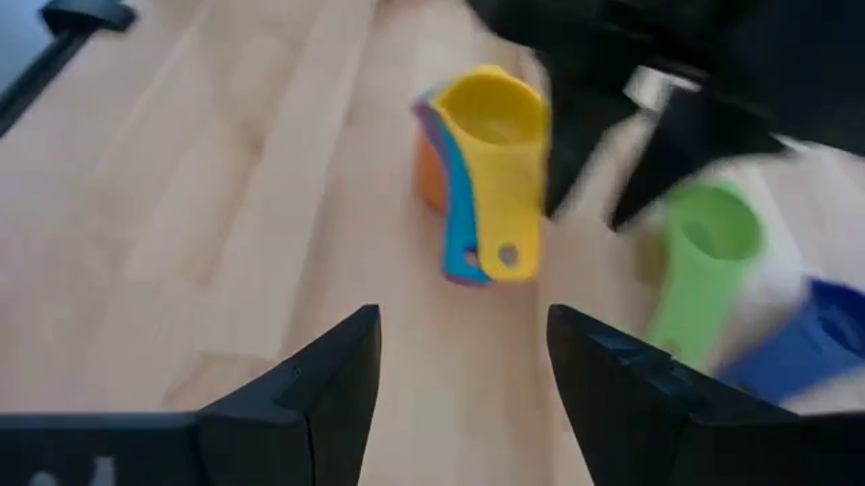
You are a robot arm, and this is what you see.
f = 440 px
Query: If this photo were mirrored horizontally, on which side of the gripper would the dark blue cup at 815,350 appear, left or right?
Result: Left
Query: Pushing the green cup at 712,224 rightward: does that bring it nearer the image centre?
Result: No
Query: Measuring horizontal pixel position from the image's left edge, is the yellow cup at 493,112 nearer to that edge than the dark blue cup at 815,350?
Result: Yes
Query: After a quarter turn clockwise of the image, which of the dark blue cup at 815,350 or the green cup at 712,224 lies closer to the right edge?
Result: The green cup
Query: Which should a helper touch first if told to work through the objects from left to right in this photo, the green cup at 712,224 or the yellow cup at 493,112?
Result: The yellow cup
